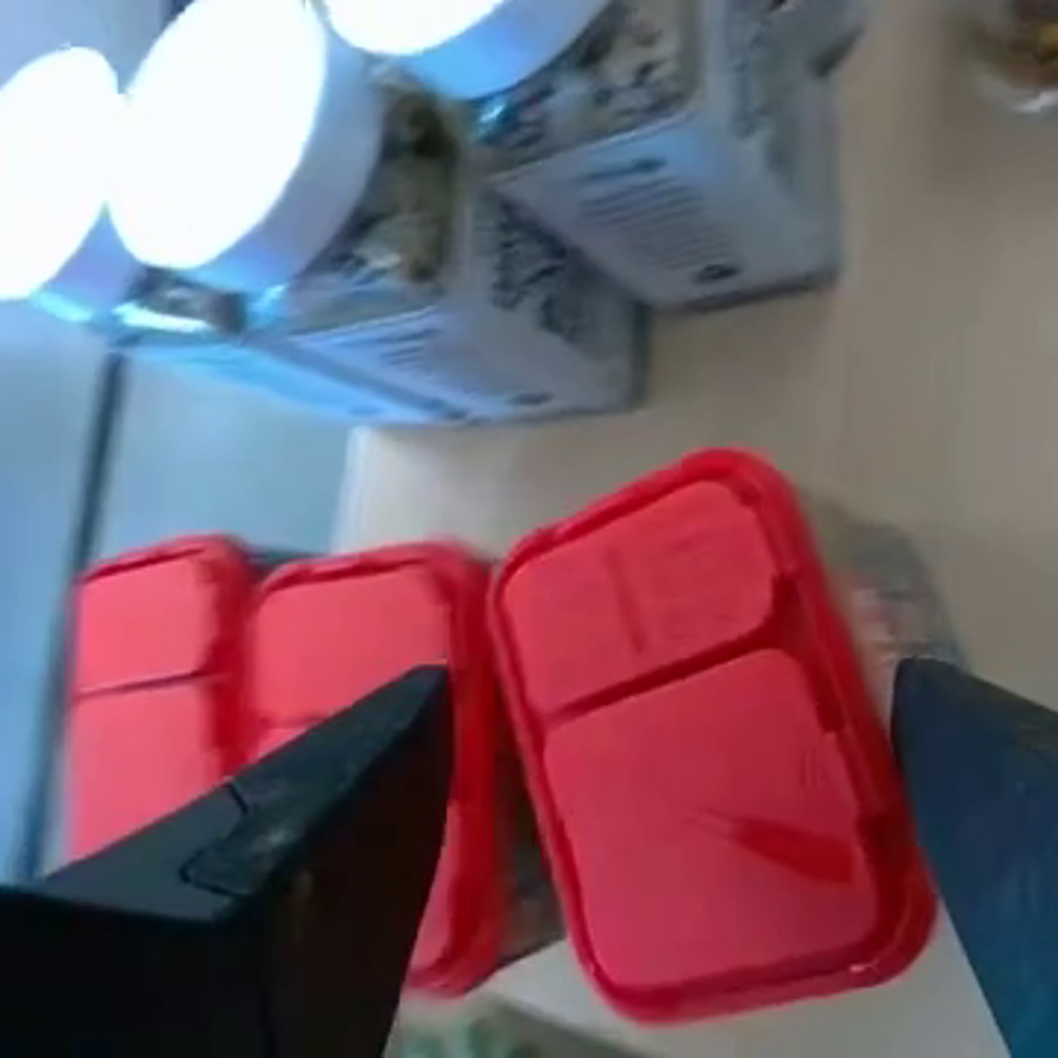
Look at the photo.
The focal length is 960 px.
The red lid @ (715, 783) — how wide is it in reality? (in inches)

2

